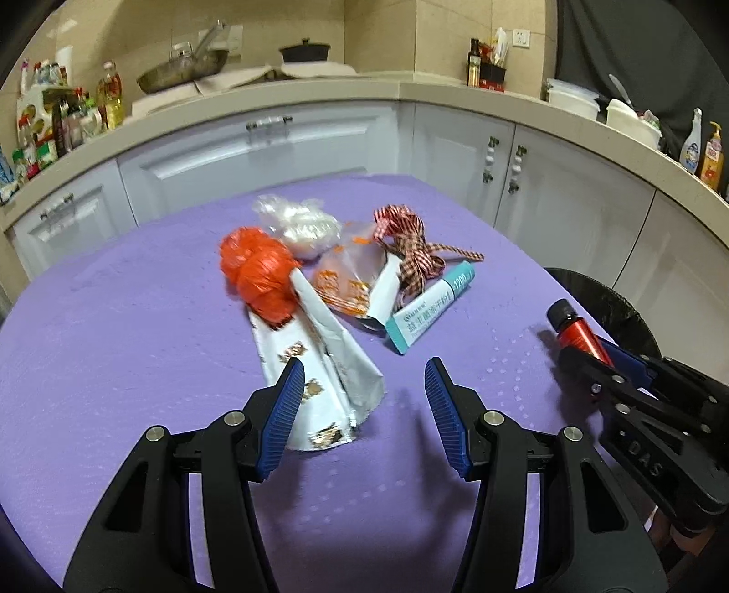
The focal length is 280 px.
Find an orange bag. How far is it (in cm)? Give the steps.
Position in the image: (256, 262)
Edges: (238, 292), (291, 253)
Size in the image = √((291 - 238)² + (292 - 253)²) = 66 px
Physical size ≈ 4.3 cm
Distance from the camera = focal length · physical size / size in the image = 280 · 4.3 / 66 = 18.2 cm
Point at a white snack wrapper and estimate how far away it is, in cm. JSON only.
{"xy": [335, 413], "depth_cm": 13.4}
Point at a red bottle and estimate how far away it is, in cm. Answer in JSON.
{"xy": [573, 330], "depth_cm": 13.8}
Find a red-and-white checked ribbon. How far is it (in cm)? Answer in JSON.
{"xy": [398, 223], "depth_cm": 21.4}
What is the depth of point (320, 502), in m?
0.10
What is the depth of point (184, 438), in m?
0.07
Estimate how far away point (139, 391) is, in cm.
13.4
